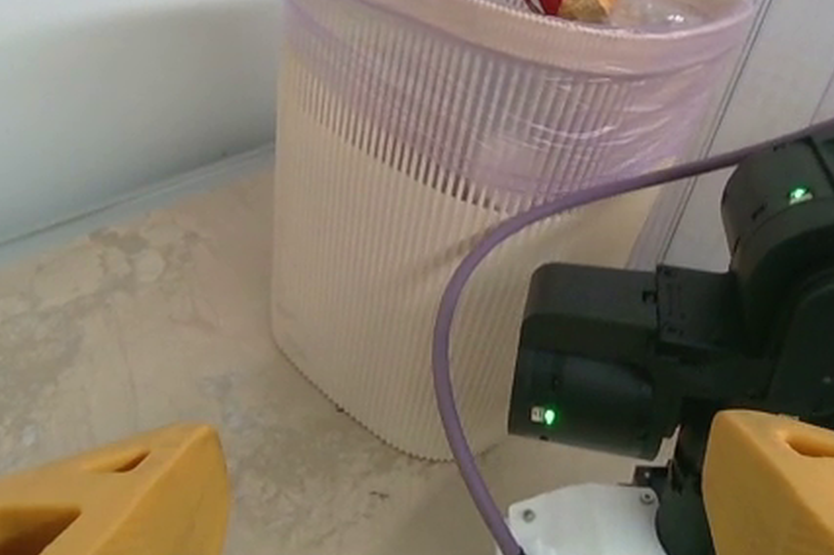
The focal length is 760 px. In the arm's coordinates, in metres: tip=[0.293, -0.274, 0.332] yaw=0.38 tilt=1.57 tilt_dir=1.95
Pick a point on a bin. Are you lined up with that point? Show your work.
Bin: pixel (461, 198)
Spot straight below the gripper: below the image
Offset right in the image ≈ 0.024 m
Offset up in the image ≈ 0.265 m
Image right, in the arm's axes = (cos(yaw), sin(yaw)) = (cos(0.38), sin(0.38)) = (0.929, 0.371)
Image up, in the arm's axes = (-sin(yaw), cos(yaw)) = (-0.371, 0.929)
Move = offset right × image right + offset up × image up = 0.024 × (0.929, 0.371) + 0.265 × (-0.371, 0.929) = (-0.076, 0.255) m
New position = tip + move = (0.293, -0.274) + (-0.076, 0.255) = (0.217, -0.019) m
Length of the move = √((-0.076)² + 0.255²) = 0.266 m
Lined up (within 0.02 m)? 0.266 ≥ 0.02, so no
